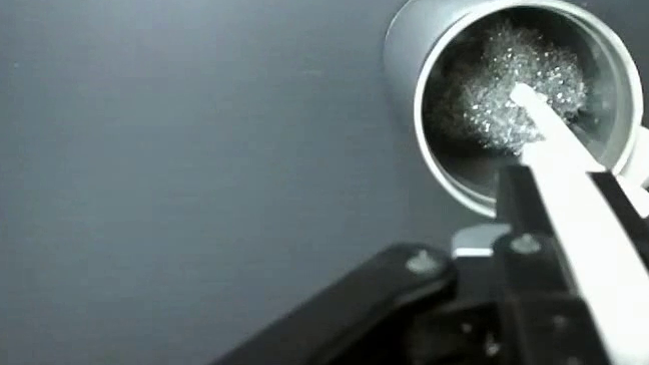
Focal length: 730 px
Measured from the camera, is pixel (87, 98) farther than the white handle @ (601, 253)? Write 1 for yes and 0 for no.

1

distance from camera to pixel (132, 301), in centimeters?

54.0 centimeters

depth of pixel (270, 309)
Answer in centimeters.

53.6 centimeters

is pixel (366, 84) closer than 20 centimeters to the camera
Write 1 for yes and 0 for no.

0

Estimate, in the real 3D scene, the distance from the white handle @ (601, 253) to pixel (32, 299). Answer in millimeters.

489 millimeters

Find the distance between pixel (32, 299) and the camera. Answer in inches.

21.4 inches

